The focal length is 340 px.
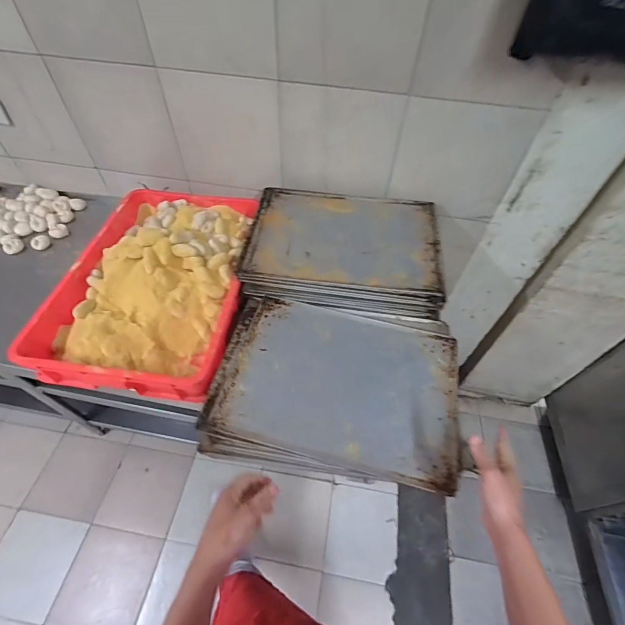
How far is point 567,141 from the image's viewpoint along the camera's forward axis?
782 millimetres

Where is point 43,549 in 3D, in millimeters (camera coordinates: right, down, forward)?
(-995, 877, 1271)

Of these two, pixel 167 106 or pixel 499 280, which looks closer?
pixel 167 106

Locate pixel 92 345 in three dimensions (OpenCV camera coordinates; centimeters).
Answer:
(-48.2, 7.1, 75.4)

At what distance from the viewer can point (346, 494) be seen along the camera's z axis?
1.360 m

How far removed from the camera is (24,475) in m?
1.410

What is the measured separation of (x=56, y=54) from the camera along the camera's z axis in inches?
32.53

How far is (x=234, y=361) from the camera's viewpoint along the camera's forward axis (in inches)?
28.43

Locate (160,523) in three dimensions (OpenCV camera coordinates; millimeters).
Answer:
(-585, 816, 1327)

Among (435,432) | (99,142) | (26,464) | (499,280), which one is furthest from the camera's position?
(26,464)

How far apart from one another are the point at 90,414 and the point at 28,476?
37.4 cm

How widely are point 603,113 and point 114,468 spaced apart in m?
1.933

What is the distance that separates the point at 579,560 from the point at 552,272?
1072 millimetres

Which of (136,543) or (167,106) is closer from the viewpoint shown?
(167,106)

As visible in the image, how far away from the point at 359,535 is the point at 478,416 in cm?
77.7

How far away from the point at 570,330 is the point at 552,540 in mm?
815

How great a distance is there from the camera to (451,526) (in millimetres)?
1319

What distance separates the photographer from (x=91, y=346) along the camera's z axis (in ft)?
2.467

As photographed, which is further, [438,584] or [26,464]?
[26,464]

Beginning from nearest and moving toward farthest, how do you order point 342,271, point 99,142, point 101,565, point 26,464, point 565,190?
point 342,271 < point 565,190 < point 99,142 < point 101,565 < point 26,464

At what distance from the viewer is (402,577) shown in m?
1.220

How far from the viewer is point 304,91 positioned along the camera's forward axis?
2.650ft

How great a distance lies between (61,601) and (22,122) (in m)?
1.555
